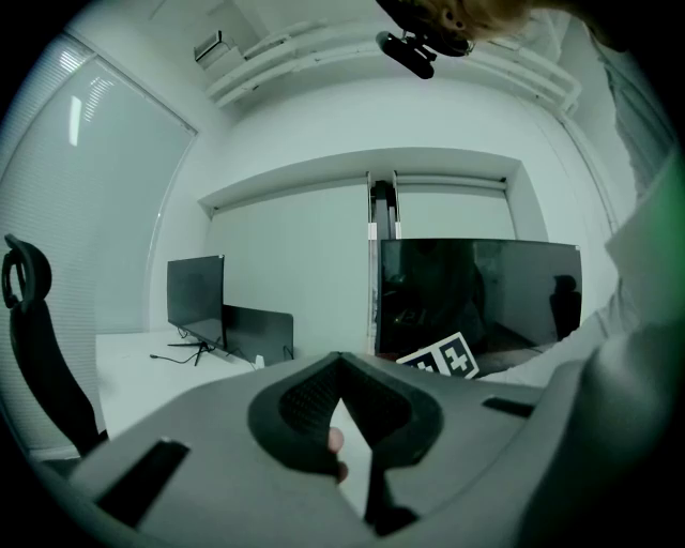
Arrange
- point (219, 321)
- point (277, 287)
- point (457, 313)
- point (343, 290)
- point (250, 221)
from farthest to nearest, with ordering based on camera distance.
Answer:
point (250, 221) > point (277, 287) > point (343, 290) > point (219, 321) > point (457, 313)

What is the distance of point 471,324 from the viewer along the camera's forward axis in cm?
28.0

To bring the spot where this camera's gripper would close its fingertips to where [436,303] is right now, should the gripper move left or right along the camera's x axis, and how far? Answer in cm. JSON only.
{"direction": "right", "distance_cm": 18.9}

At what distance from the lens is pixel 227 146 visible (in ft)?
3.424

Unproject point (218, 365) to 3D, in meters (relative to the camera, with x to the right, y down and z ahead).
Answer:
(-0.520, 0.392, 0.529)

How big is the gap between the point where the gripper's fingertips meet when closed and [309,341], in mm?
746

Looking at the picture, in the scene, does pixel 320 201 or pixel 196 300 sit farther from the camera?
pixel 320 201

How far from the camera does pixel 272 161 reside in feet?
2.666

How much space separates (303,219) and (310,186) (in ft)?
0.738

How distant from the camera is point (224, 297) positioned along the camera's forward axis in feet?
3.117

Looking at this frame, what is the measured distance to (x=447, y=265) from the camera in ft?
0.998

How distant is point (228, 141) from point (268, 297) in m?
1.512

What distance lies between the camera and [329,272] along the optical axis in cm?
79.8

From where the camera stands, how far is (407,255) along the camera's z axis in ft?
1.083

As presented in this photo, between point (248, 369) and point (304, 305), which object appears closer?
point (248, 369)

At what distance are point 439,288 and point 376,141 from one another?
0.779 metres

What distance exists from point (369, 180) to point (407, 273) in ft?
2.308

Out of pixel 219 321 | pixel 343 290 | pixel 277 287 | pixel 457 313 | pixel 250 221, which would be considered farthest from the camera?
pixel 250 221

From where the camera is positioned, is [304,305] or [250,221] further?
[250,221]

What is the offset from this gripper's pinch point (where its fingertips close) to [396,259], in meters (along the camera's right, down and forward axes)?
(0.110, -0.083, 0.226)

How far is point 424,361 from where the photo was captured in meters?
0.177

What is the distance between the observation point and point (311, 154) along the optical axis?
74.3cm

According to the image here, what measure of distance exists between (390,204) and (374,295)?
0.527 metres

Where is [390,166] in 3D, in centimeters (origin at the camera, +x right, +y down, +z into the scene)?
(25.9, -57.5, 75.5)

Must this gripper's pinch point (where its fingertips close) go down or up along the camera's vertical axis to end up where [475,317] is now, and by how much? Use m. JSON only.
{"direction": "down", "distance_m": 0.041}

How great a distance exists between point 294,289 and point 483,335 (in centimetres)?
78.9

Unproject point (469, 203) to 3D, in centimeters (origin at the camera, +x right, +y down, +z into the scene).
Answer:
(70.5, -38.5, 71.6)
